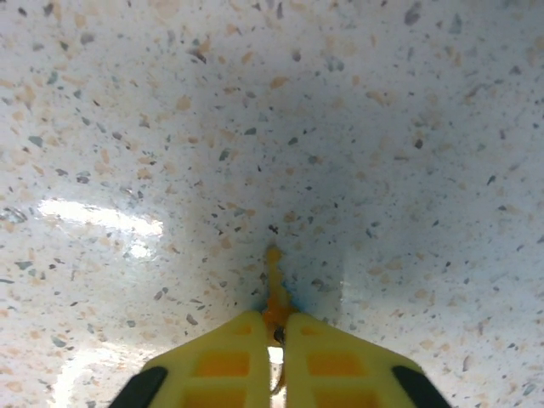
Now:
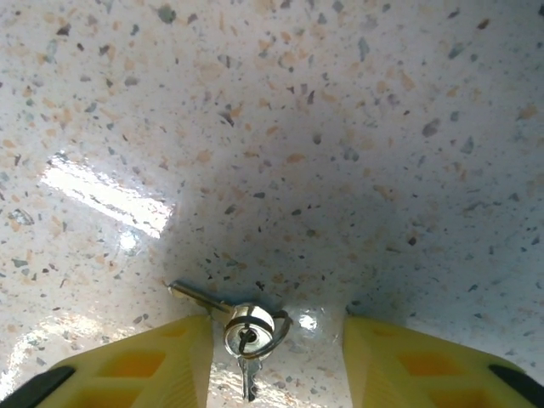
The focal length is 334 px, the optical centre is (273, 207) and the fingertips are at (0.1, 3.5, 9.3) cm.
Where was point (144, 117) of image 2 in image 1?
[110, 75]
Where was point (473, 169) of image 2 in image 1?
[466, 50]
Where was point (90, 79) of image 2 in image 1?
[43, 46]
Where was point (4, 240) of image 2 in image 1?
[2, 244]
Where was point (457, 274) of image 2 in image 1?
[473, 169]
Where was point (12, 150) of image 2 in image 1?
out of view
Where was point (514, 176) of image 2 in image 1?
[511, 47]
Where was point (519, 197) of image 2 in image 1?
[521, 69]
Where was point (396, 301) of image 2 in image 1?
[416, 212]
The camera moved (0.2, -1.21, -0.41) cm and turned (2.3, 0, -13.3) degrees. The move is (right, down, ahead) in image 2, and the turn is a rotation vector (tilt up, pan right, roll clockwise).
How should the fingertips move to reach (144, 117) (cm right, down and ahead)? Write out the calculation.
Same point in image 1: (110, 75)
Lens distortion: small
Corrected for the turn = (110, 75) rotated by (-2.3, 0, 13.3) degrees = (145, 57)
Shift in y = 57 − 117 = -60 px
Pixels from centre = 57 − 207 = -150 px
Depth = (focal length × move down − pixels from centre × move ahead) / shift = (334 × (-1.21) − (-150) × (-0.41)) / (-60) = (-404.14 − 61.5) / (-60) = -465.64 / (-60) = 7.8 cm
Right of the camera = (x − centre x) × depth / focal length = (144 − 273) × 7.8 / 334 = -3.0 cm
Down from the camera = (y − centre y) × depth / focal length = (117 − 207) × 7.8 / 334 = -2.1 cm
From the fingertips = (right, down, depth) − fingertips = (-3.0, -2.1, 7.8) − (0.1, 3.5, 9.3) = (-3.1, -5.6, -1.5) cm
Would the fingertips close on that exact spot? no
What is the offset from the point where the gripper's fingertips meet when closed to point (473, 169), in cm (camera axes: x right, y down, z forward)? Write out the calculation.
Same point in image 1: (466, 50)
Lens distortion: small
Corrected for the turn = (466, 50) rotated by (-2.3, 0, 13.3) degrees = (492, 113)
Shift in y = 113 − 169 = -56 px
Pixels from centre = 113 − 207 = -94 px
Depth = (focal length × move down − pixels from centre × move ahead) / shift = (334 × (-1.21) − (-94) × (-0.41)) / (-56) = (-404.14 − 38.54) / (-56) = -442.68 / (-56) = 7.9 cm
Right of the camera = (x − centre x) × depth / focal length = (473 − 273) × 7.9 / 334 = 4.7 cm
Down from the camera = (y − centre y) × depth / focal length = (169 − 207) × 7.9 / 334 = -0.9 cm
From the fingertips = (right, down, depth) − fingertips = (4.7, -0.9, 7.9) − (0.1, 3.5, 9.3) = (4.6, -4.4, -1.4) cm
Would the fingertips close on that exact spot? no
